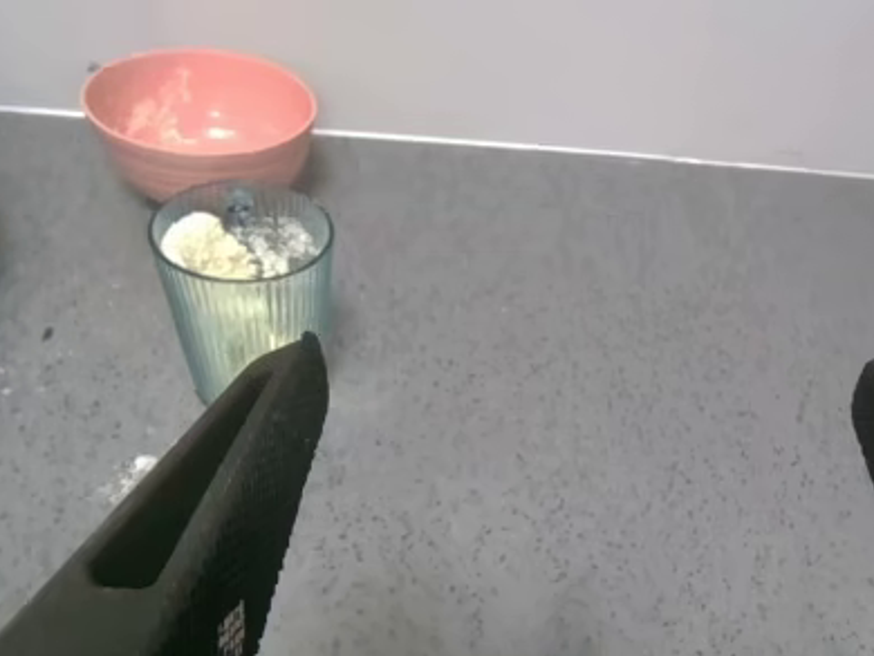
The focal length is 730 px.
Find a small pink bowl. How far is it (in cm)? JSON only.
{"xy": [198, 110], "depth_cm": 54.3}
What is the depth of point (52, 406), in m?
0.388
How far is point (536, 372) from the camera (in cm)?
47.3
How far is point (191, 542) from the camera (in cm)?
7.7
